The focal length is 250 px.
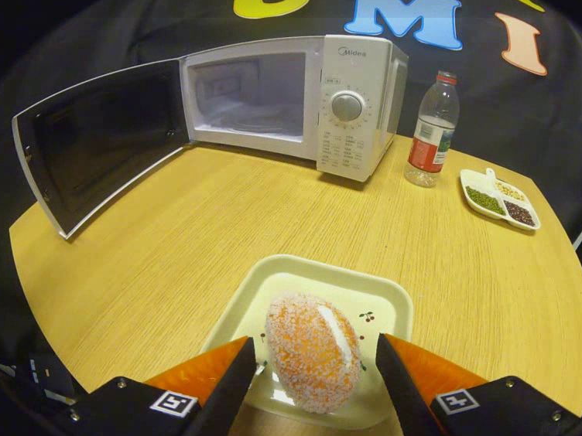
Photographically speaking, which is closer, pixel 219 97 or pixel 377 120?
pixel 377 120

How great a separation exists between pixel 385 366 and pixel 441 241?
20.9cm

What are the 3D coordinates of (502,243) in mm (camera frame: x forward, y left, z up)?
(251, -291, -32)

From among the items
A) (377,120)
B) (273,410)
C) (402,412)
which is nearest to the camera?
(402,412)

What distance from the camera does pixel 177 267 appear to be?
24.3 cm

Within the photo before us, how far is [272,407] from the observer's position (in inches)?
5.08

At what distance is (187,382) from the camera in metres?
0.08

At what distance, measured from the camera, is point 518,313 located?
16.3 cm

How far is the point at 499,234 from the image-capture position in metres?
0.27

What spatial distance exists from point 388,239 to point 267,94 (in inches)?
12.55

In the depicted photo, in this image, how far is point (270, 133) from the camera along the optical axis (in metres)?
0.42

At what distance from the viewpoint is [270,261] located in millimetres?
228

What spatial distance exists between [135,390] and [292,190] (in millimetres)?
323

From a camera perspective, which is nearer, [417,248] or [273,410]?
[273,410]

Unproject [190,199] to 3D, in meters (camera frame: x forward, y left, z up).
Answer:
(0.344, 0.147, 0.032)

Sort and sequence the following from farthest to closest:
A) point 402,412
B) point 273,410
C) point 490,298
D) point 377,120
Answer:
point 377,120, point 490,298, point 273,410, point 402,412

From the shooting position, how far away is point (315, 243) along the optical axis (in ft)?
0.88

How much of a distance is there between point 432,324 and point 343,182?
0.26 meters

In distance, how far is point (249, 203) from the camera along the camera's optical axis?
330 millimetres

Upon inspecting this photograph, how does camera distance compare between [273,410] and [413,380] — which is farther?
[273,410]

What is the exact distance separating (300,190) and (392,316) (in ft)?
0.76

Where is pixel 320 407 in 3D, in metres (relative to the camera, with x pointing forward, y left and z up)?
(0.107, -0.014, -0.127)

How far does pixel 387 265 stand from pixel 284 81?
33.0 centimetres
